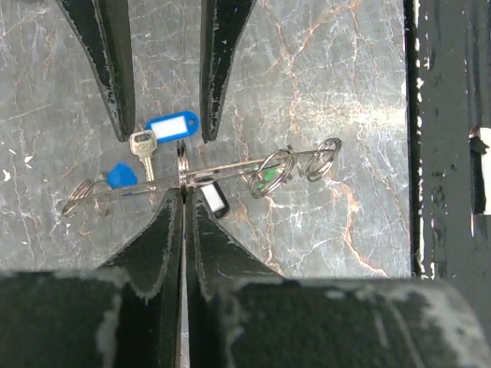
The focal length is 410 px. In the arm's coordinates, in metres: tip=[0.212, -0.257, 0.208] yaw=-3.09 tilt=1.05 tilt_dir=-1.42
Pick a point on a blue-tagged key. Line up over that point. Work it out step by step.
Blue-tagged key: at (176, 125)
Going straight down, the gripper lands at: (224, 203)
Offset right in the image ~ -0.041 m
Offset up in the image ~ 0.067 m
Image right, in the arm's axes = (cos(yaw), sin(yaw)) = (cos(-3.09), sin(-3.09)) = (-0.999, -0.052)
Image up, in the arm's axes = (-sin(yaw), cos(yaw)) = (0.052, -0.999)
Move = offset right * image right + offset up * image up = -0.041 * (-0.999, -0.052) + 0.067 * (0.052, -0.999) = (0.044, -0.065) m
New position = tip + move = (0.212, -0.257) + (0.044, -0.065) = (0.256, -0.322) m
Distance to move = sqrt(0.044**2 + (-0.065)**2) = 0.078 m
Lined up before the move (within 0.02 m)? 0.078 >= 0.02, so no
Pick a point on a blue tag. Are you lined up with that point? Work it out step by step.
Blue tag: at (121, 178)
Going straight down, the gripper lands at: (224, 203)
Offset right in the image ~ -0.089 m
Offset up in the image ~ 0.022 m
Image right, in the arm's axes = (cos(yaw), sin(yaw)) = (cos(-3.09), sin(-3.09)) = (-0.999, -0.052)
Image up, in the arm's axes = (-sin(yaw), cos(yaw)) = (0.052, -0.999)
Move = offset right * image right + offset up * image up = -0.089 * (-0.999, -0.052) + 0.022 * (0.052, -0.999) = (0.090, -0.017) m
New position = tip + move = (0.212, -0.257) + (0.090, -0.017) = (0.302, -0.274) m
Distance to move = sqrt(0.090**2 + (-0.017)**2) = 0.092 m
Lined up (within 0.02 m)? 0.092 >= 0.02, so no
